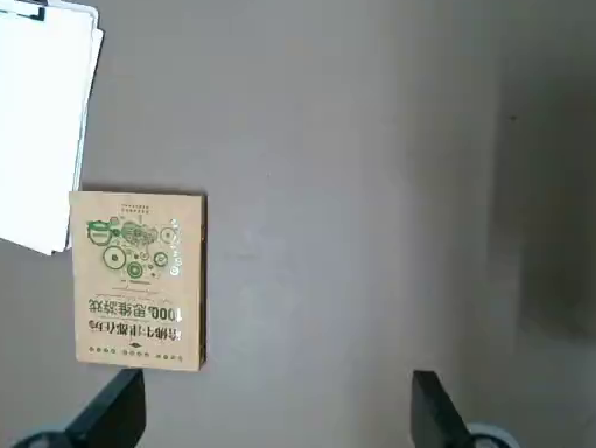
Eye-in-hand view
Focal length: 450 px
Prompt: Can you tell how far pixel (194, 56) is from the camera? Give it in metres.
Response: About 0.553 metres.

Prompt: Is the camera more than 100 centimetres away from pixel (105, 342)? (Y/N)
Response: N.

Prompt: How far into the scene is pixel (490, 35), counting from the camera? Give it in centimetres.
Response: Approximately 51.5 centimetres.

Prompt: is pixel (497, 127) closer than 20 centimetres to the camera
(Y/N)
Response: N.

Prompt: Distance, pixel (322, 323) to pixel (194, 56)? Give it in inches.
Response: Just about 14.5 inches.

